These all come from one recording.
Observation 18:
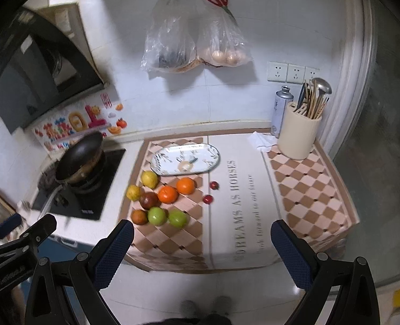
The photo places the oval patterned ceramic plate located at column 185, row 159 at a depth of 0.669 m.
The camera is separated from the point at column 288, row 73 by 0.551 m.
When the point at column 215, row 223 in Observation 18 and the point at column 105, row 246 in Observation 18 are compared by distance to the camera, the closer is the point at column 105, row 246 in Observation 18.
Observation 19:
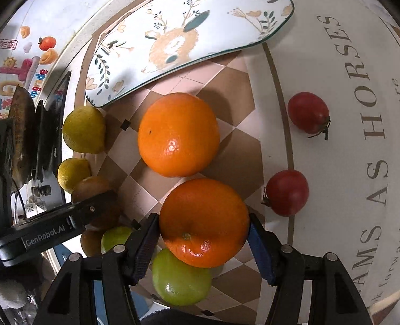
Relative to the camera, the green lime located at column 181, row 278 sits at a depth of 0.103 m.
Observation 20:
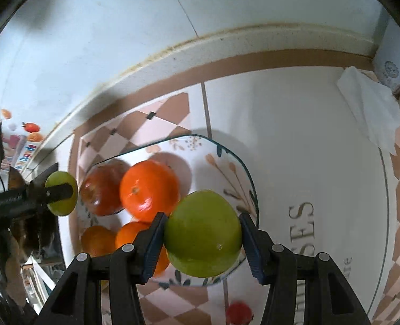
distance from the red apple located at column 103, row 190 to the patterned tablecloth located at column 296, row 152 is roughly 0.211 m
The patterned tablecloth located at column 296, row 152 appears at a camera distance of 0.152 m.
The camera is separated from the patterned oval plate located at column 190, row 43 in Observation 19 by 0.132 m.
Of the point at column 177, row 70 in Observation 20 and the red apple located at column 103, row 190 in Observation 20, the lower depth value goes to the red apple located at column 103, row 190 in Observation 20.
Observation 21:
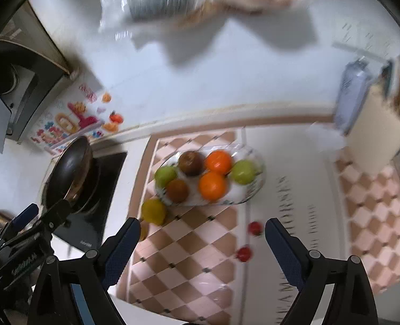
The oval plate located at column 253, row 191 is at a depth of 0.337 m.
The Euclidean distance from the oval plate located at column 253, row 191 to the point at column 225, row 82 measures 0.288 m.
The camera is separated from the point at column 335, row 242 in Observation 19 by 0.089 m.
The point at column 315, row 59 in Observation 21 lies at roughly 0.279 m from the camera.
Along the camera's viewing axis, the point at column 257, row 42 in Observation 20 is 0.172 m out.
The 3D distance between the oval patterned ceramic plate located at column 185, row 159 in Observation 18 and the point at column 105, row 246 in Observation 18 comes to 0.597 m.
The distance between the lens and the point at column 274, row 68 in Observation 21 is 0.338 m.
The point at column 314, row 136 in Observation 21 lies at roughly 0.374 m from the camera.
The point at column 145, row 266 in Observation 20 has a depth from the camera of 0.062 m.
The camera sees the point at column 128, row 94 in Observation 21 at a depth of 0.445 m.
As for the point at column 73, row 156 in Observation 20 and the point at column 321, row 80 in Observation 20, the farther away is the point at column 73, row 156 in Observation 20.
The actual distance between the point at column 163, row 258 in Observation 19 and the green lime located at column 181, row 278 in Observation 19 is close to 0.024 m.
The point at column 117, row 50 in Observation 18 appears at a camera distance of 0.487 m.
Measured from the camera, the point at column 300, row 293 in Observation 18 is 0.728 m away.
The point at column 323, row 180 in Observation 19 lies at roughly 0.097 m from the camera.
